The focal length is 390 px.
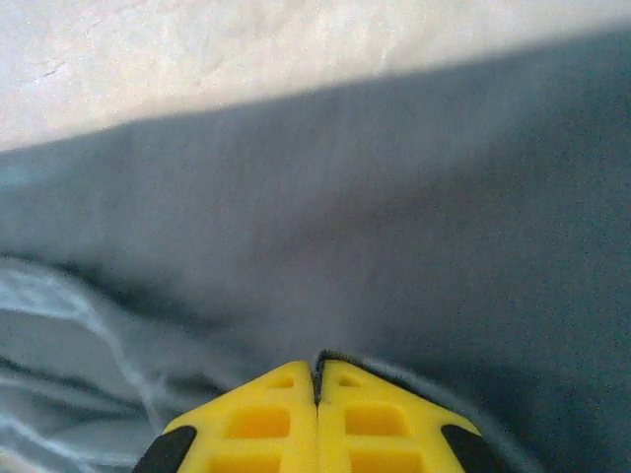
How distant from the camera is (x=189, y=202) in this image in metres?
0.143

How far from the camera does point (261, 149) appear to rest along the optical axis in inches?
4.82

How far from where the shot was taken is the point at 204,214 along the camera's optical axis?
14.1cm

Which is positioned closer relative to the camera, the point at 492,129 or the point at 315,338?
the point at 492,129

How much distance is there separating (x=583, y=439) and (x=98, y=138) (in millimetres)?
188

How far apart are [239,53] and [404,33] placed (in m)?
0.050

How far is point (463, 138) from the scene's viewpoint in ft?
0.305

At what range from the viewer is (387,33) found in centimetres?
9.5

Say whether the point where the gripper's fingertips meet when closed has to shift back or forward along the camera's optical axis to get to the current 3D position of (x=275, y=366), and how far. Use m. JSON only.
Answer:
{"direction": "forward", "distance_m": 0.039}

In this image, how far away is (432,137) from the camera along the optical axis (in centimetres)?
9.7

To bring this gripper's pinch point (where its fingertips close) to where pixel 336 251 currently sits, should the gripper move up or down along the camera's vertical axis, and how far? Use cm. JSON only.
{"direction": "up", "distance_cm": 3.1}

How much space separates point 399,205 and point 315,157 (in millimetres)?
29

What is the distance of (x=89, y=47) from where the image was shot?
0.144 m

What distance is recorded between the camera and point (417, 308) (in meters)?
0.106

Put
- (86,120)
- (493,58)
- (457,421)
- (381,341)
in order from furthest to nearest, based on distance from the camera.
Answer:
(86,120) > (381,341) > (493,58) > (457,421)

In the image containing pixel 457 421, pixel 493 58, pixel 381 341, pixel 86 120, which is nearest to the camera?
pixel 457 421

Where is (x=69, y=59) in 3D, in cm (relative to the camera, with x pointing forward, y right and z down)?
(15.1, -9.5, -7.0)

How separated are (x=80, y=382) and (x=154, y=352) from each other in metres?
0.104

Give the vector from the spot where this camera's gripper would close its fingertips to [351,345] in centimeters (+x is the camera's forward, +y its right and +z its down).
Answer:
(2.5, 1.1, -0.2)

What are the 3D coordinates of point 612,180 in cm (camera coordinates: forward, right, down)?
(8.1, 6.4, -1.2)

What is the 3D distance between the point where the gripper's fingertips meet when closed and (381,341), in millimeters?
28

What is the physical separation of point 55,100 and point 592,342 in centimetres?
20.5

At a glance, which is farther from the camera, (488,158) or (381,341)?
(381,341)

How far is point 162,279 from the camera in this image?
0.157 meters

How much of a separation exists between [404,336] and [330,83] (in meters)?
0.073

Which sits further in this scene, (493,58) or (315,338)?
(315,338)

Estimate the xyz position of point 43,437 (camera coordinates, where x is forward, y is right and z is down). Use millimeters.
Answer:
(215, -149, 111)
